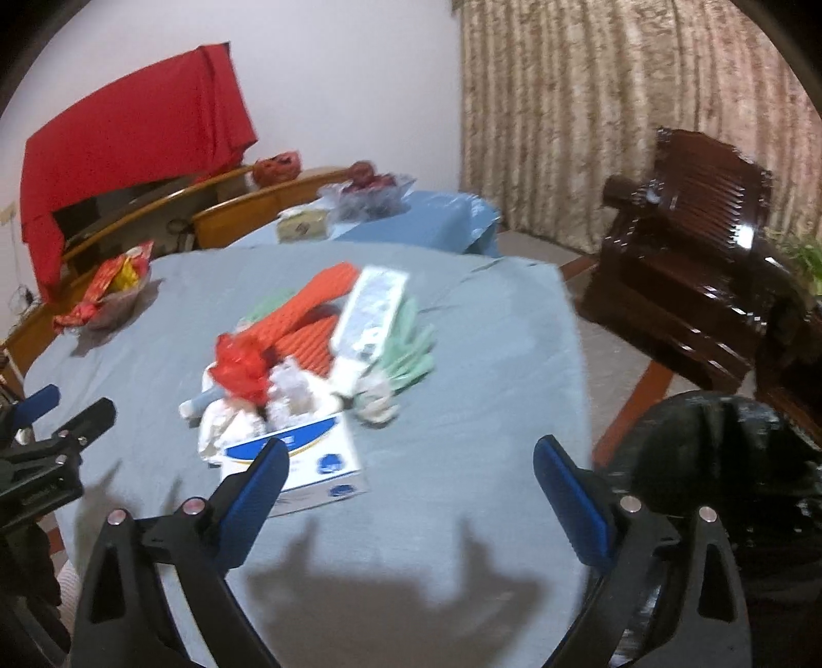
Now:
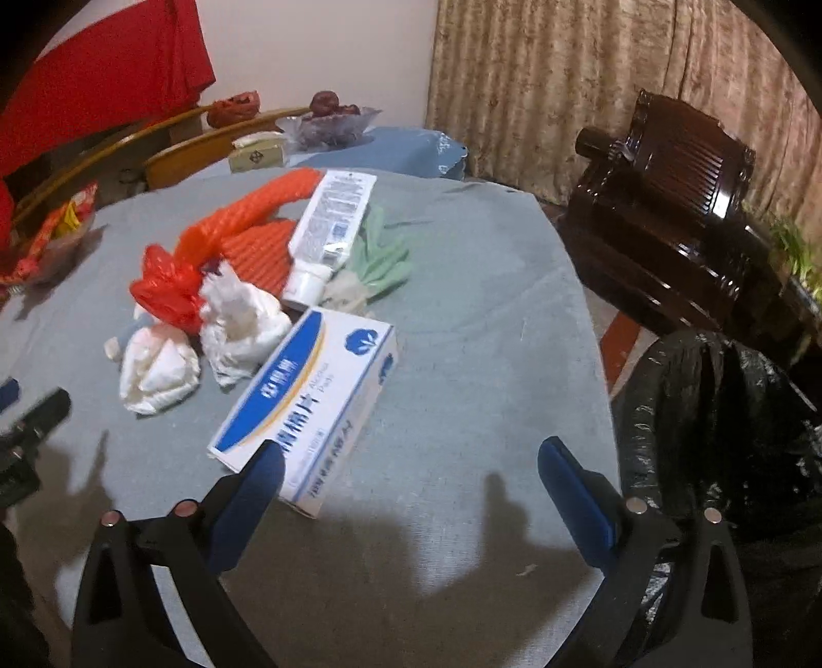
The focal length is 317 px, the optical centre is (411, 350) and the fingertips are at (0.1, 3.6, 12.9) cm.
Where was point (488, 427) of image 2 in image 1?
[486, 492]
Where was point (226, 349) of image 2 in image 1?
[290, 420]
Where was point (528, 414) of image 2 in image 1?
[521, 479]
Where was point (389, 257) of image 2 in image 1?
[415, 353]
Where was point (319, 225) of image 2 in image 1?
[356, 323]
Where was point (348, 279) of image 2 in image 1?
[379, 376]
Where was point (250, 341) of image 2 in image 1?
[308, 416]
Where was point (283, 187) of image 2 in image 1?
[325, 286]
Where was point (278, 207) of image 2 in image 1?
[321, 304]
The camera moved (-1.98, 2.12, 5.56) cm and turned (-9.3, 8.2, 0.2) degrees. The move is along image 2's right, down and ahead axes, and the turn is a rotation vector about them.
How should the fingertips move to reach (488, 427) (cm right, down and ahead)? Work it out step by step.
Same point in image 1: (486, 492)
Lens distortion: too large to triangulate
Depth ≈ 16.2 cm
Right of the camera ≈ 4.1 cm
Down from the camera ≈ 4.1 cm
Offset = (right, down, depth) − fingertips = (4.1, 4.1, 16.2) − (0.1, 3.6, 12.9) = (4.0, 0.5, 3.3) cm
Would the fingertips close on that exact spot? no
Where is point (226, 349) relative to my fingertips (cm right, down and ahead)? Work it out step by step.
Same point in image 1: (290, 420)
Lens distortion: too large to triangulate
Depth ≈ 16.3 cm
Right of the camera ≈ -10.8 cm
Down from the camera ≈ 0.0 cm
Offset = (right, down, depth) − fingertips = (-10.8, 0.0, 16.3) − (0.1, 3.6, 12.9) = (-10.9, -3.6, 3.4) cm
Would the fingertips close on that exact spot? no
